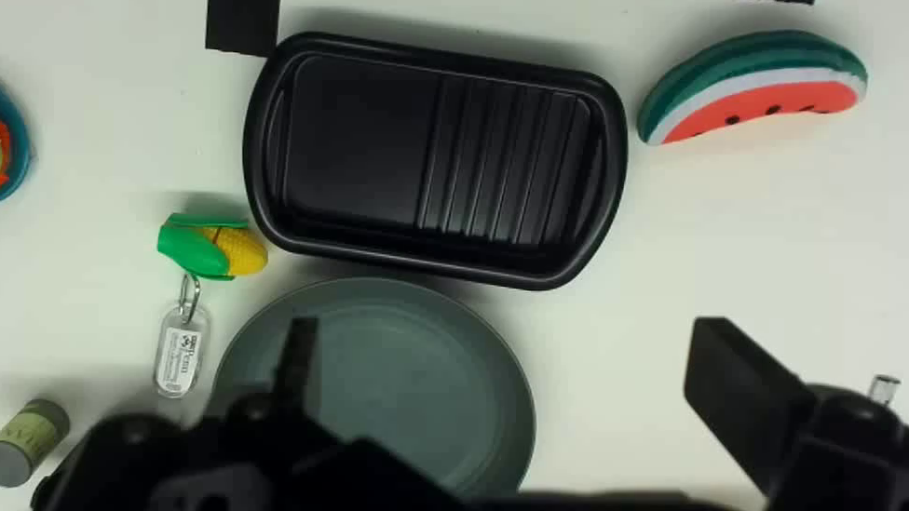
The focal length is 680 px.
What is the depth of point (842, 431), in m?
0.109
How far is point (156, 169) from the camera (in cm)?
50.9
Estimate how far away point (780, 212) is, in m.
0.479
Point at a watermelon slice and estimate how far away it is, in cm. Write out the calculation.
Pixel: (791, 63)
Opposite edges: (740, 37), (755, 117)
Size in pixels = sqrt((755 - 740)^2 + (117 - 37)^2) = 81 px
True size ≈ 5.2 cm
Depth = focal length * true size / size in pixels = 680 * 5.2 / 81 = 43.7 cm
